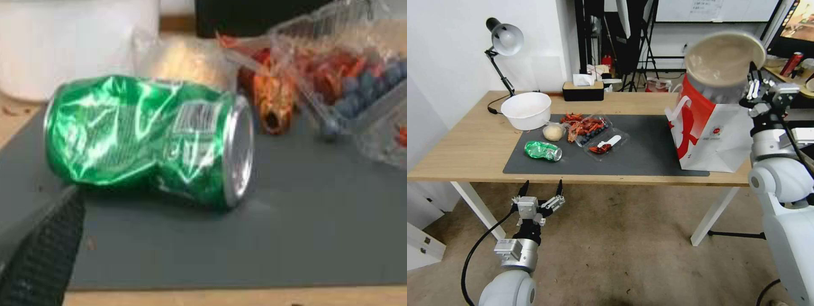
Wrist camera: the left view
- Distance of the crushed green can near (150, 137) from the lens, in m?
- About 0.297 m
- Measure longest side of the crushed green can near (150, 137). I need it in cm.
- About 14.6 cm
